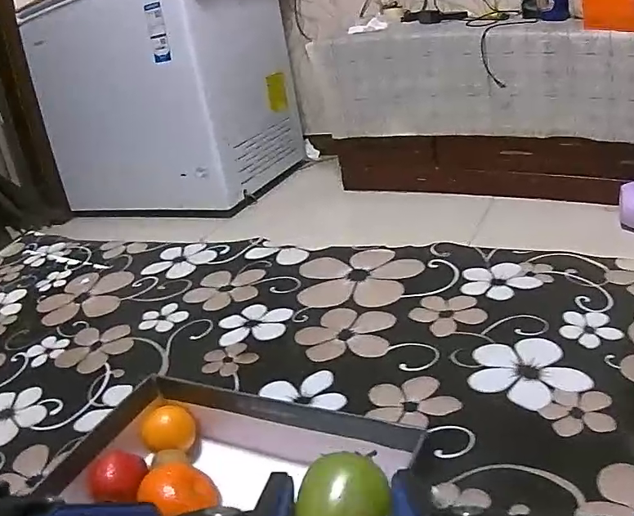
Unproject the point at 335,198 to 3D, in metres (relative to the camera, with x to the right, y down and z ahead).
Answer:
(0.059, -0.194, 1.963)

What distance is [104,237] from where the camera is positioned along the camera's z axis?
204.0cm

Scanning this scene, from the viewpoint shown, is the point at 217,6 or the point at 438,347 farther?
the point at 217,6

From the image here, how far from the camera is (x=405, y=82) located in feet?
5.63

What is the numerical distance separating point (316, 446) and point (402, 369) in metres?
0.10

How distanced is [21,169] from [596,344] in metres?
2.38

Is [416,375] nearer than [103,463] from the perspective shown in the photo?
No

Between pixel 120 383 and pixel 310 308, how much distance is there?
0.511 ft

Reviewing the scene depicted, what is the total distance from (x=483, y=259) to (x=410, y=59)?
1319 mm

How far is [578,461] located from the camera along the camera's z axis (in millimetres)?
281

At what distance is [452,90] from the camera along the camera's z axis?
1.67 m

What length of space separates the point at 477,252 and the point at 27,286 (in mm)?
469

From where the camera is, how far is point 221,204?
6.454 ft

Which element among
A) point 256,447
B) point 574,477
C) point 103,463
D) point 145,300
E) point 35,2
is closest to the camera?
point 574,477

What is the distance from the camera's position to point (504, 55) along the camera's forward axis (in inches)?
60.64

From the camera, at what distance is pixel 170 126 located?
1.90 m

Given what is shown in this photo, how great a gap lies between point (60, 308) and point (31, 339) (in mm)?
53

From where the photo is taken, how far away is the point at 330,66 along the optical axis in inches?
70.61

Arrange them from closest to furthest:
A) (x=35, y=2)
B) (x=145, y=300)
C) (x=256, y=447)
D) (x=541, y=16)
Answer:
1. (x=256, y=447)
2. (x=145, y=300)
3. (x=541, y=16)
4. (x=35, y=2)

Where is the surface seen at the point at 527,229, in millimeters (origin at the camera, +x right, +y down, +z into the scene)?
(554, -85, 1544)

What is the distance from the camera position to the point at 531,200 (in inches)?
67.10

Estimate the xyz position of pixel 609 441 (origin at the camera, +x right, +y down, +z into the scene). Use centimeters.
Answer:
(15.7, 9.5, 28.8)
